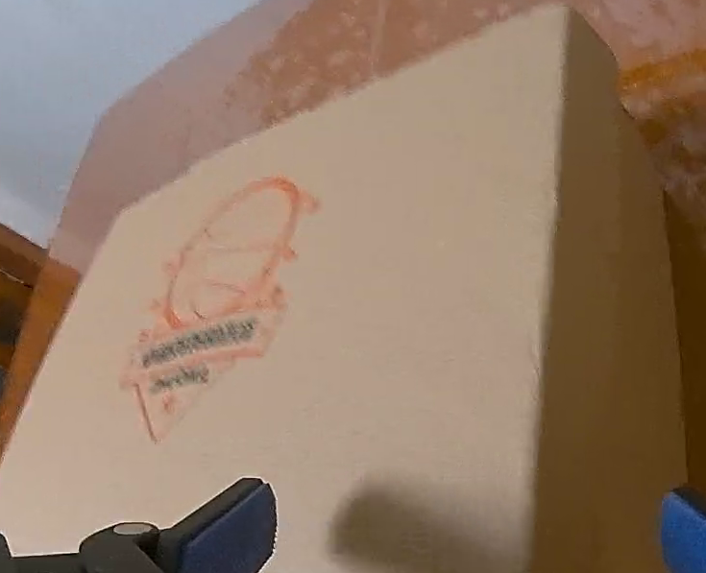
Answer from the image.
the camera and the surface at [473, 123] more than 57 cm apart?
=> No
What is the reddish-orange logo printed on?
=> The logo is on the surface of the cardboard box.
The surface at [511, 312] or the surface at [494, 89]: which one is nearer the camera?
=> The surface at [511, 312]
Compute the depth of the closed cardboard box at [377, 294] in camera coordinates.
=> 21.7 cm
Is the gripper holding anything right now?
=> It doesn't appear to be gripping anything; its jaws are open in front of the box.
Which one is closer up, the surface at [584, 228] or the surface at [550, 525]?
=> The surface at [550, 525]
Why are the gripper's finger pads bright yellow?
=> They aren't yellow; the finger pads are blue.
